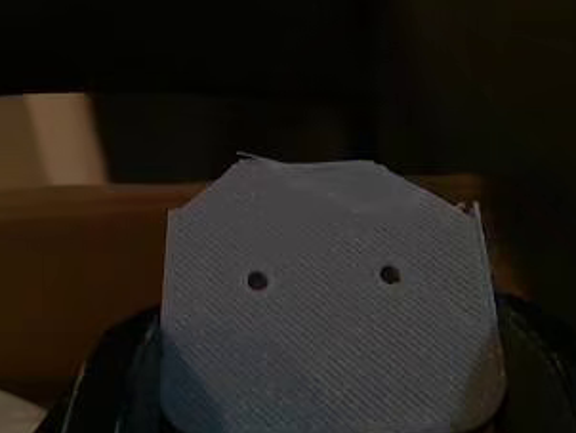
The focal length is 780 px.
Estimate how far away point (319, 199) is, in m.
0.117
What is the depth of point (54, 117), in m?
0.754
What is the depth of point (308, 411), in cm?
10.0
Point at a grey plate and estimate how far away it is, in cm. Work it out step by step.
Position in the image: (330, 300)
Edges: (161, 306), (496, 314)
Apparent span = sqrt((496 - 161)**2 + (314 - 306)**2) = 335 px
Physical span ~ 4.6 cm
Depth = focal length * physical span / apparent span = 780 * 4.6 / 335 = 10.7 cm
